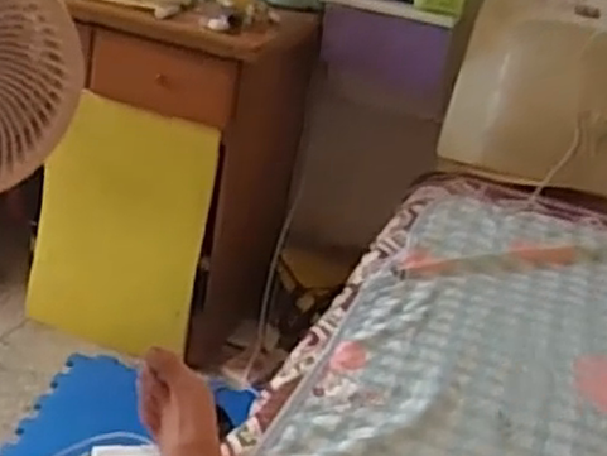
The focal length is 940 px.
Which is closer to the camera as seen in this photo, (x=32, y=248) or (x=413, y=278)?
(x=413, y=278)

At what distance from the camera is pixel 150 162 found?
1721 mm

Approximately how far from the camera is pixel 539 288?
52.70 inches

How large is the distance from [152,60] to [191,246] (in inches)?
13.77

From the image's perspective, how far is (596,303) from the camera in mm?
1325

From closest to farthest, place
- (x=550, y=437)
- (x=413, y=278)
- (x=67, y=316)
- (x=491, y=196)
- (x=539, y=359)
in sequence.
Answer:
1. (x=550, y=437)
2. (x=539, y=359)
3. (x=413, y=278)
4. (x=491, y=196)
5. (x=67, y=316)

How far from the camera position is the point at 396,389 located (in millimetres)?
1077

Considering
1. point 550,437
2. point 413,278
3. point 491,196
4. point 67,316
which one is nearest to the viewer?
point 550,437

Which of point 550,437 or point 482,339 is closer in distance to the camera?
point 550,437

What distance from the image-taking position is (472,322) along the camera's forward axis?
4.015ft

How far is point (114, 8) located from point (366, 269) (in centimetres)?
65.4

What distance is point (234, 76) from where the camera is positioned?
1.606 m

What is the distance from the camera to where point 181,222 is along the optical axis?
1732 mm

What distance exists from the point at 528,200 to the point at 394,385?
0.646 metres

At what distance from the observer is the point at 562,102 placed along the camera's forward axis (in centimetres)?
160.2

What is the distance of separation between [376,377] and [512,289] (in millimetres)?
322

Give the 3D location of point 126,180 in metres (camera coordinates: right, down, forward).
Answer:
(-0.330, -0.089, 1.748)

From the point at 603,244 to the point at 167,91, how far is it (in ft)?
2.536

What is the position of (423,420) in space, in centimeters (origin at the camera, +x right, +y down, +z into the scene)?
(12.9, 20.8, 104.0)

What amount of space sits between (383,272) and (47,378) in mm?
724

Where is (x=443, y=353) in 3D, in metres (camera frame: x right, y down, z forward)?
(0.167, 0.149, 1.143)

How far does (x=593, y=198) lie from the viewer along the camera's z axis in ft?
5.434

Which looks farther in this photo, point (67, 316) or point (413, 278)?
point (67, 316)
